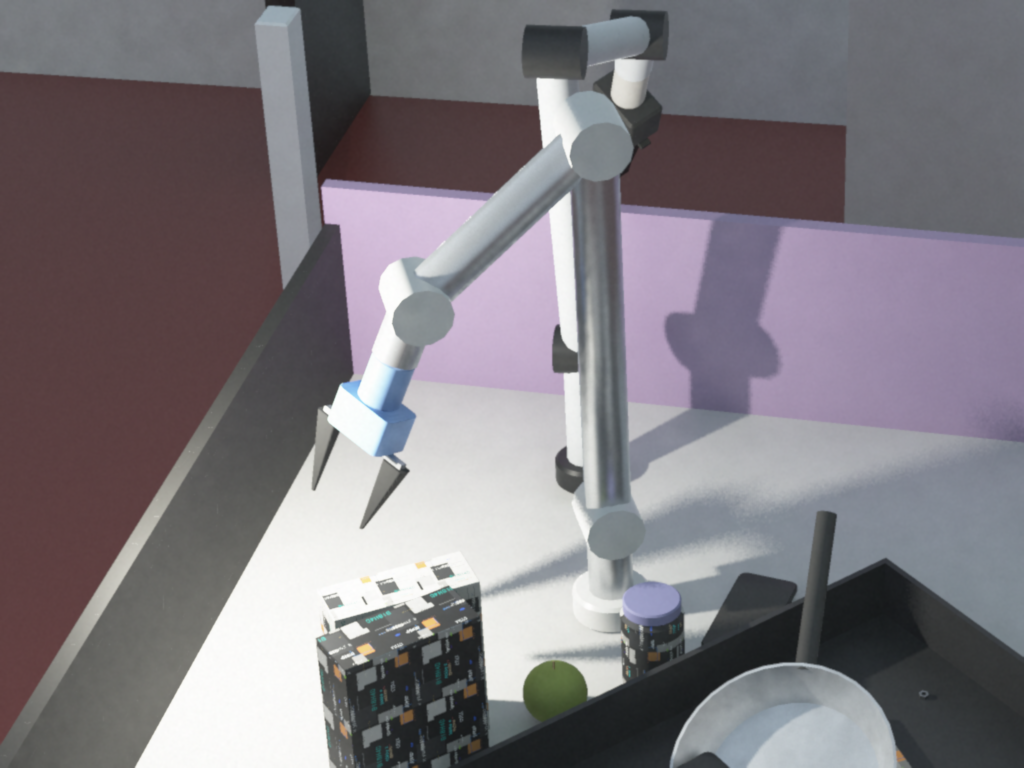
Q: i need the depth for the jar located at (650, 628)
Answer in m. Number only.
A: 2.99
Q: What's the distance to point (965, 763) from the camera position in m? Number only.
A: 2.93
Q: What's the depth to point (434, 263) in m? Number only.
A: 2.88
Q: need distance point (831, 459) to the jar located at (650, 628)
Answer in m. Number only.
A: 0.52
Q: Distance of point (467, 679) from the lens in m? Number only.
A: 2.88
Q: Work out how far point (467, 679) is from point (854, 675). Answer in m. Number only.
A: 0.47
